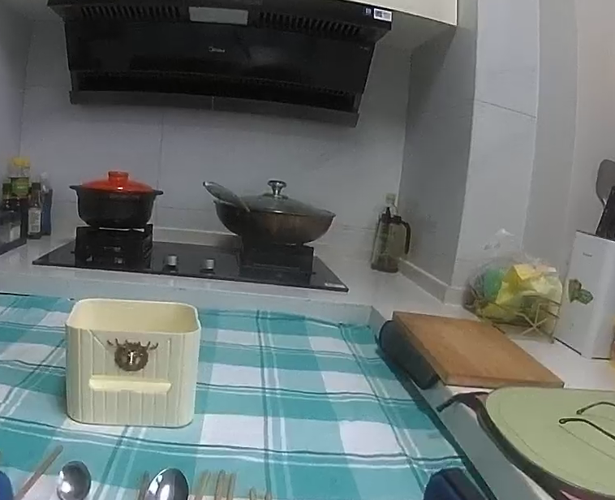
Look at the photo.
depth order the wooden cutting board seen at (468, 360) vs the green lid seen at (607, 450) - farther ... The wooden cutting board
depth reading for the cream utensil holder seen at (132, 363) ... 20.6 inches
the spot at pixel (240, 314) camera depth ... 39.9 inches
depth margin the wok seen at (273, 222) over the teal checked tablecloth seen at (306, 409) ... 21.0 inches
